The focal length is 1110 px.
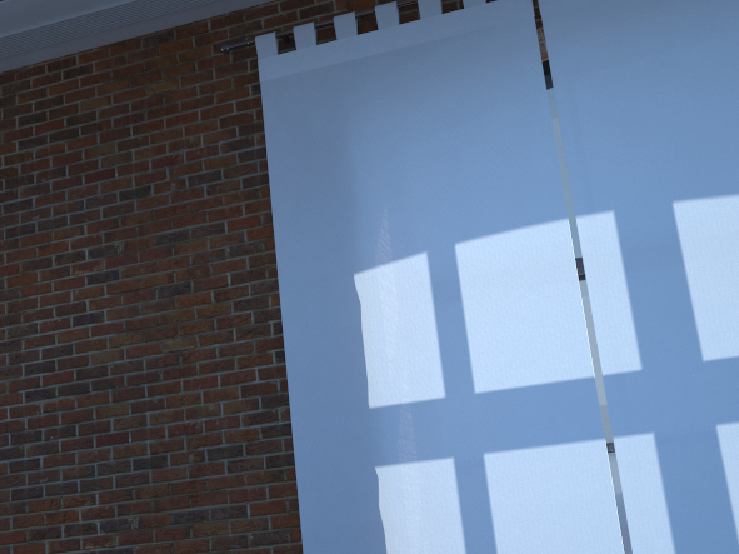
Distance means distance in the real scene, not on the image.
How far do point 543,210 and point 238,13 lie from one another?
1.87 metres

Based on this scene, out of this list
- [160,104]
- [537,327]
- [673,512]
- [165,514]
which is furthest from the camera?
[160,104]

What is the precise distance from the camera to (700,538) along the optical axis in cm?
431

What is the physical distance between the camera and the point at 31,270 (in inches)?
216

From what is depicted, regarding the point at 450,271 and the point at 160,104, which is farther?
the point at 160,104

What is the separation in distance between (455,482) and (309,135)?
1.71 meters

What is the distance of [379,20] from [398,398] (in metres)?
1.75

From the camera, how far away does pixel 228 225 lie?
17.2 feet

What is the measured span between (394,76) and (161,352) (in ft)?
5.51

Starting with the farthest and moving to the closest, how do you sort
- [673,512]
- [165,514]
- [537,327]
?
[165,514]
[537,327]
[673,512]

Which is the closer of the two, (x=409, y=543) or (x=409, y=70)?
(x=409, y=543)

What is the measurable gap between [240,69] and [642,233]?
2.09 m

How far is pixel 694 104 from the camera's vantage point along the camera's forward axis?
15.3 ft

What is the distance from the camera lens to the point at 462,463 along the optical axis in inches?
182

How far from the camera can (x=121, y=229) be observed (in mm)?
5390

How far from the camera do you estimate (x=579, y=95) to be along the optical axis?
4.80 m

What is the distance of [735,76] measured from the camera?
4632 mm

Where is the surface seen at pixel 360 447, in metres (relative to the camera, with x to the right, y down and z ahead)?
(-0.04, 0.72, 4.75)

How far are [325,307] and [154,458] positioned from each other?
108 cm

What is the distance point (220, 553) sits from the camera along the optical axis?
490 cm

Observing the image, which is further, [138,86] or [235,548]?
[138,86]

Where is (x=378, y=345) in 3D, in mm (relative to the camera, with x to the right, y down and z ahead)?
(36, 297, 4819)

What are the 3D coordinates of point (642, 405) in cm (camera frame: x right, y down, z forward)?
(107, 51, 447)
